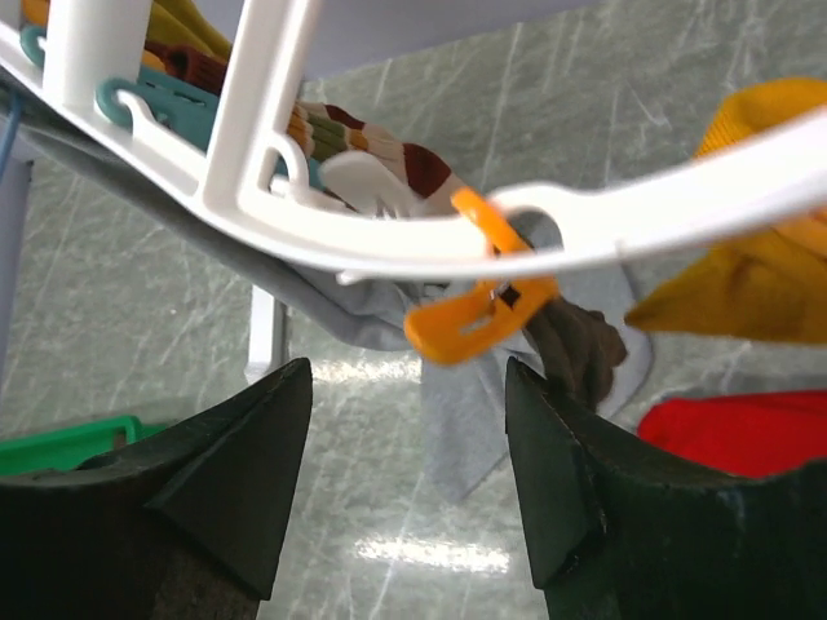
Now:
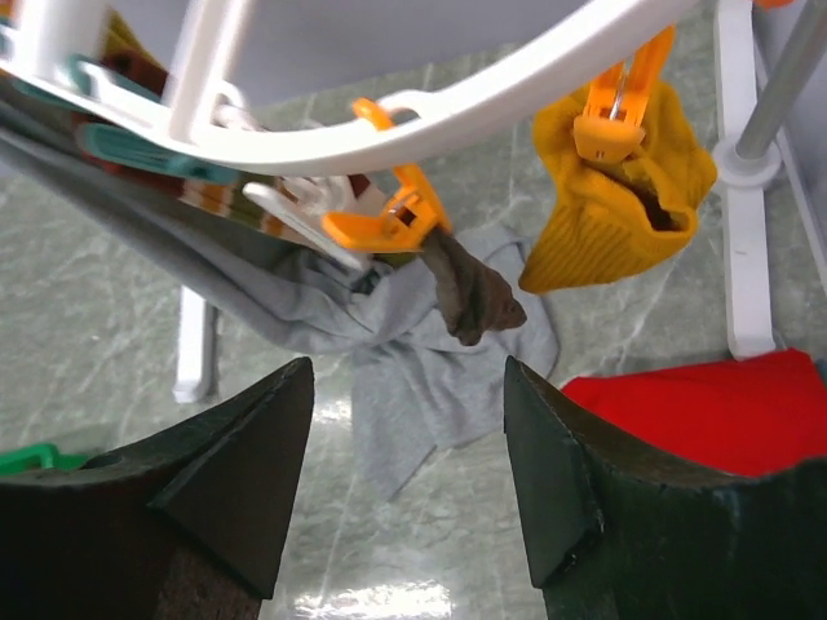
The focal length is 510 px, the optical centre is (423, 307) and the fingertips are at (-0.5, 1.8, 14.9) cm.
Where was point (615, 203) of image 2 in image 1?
[790, 269]
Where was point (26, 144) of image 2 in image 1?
[80, 146]
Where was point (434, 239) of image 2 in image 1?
[541, 314]
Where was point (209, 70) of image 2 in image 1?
[262, 110]
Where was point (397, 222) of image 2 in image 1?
[496, 301]
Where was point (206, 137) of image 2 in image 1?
[257, 205]
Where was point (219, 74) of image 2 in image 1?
[271, 119]
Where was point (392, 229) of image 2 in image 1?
[488, 307]
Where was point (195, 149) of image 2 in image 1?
[242, 220]
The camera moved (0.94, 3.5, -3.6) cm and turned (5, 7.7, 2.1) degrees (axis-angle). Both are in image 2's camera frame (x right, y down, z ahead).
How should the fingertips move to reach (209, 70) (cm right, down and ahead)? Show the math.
Match in image 1: (262, 110)
Lens distortion: small
With the camera's turn undone = (262, 110) rotated by (-5, -7.7, -2.1) degrees = (182, 158)
Shift in y = 158 - 70 = 88 px
Pixels from centre = 158 - 307 = -149 px
Depth = (focal length * move down - pixels from centre * move ahead) / shift = (510 * 3.5 - (-149) * (-3.6)) / 88 = (1785 - 536.4) / 88 = 1248.6 / 88 = 14.2 cm
Right of the camera = (x - centre x) * depth / focal length = (209 - 423) * 14.2 / 510 = -6.0 cm
Down from the camera = (y - centre y) * depth / focal length = (70 - 307) * 14.2 / 510 = -6.6 cm
From the fingertips = (right, down, depth) - fingertips = (-6.0, -6.6, 14.2) - (-0.5, 1.8, 14.9) = (-5.5, -8.4, -0.7) cm
Would the fingertips close on that exact spot? no
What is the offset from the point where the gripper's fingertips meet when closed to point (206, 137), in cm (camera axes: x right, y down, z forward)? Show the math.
Match in image 1: (257, 205)
Lens distortion: small
With the camera's turn undone = (257, 205) rotated by (-5, -7.7, -2.1) degrees = (177, 254)
Shift in y = 254 - 137 = 117 px
Pixels from centre = 254 - 307 = -53 px
Depth = (focal length * move down - pixels from centre * move ahead) / shift = (510 * 3.5 - (-53) * (-3.6)) / 117 = (1785 - 190.8) / 117 = 1594.2 / 117 = 13.6 cm
Right of the camera = (x - centre x) * depth / focal length = (206 - 423) * 13.6 / 510 = -5.8 cm
Down from the camera = (y - centre y) * depth / focal length = (137 - 307) * 13.6 / 510 = -4.5 cm
From the fingertips = (right, down, depth) - fingertips = (-5.8, -4.5, 13.6) - (-0.5, 1.8, 14.9) = (-5.3, -6.3, -1.3) cm
Would the fingertips close on that exact spot? no
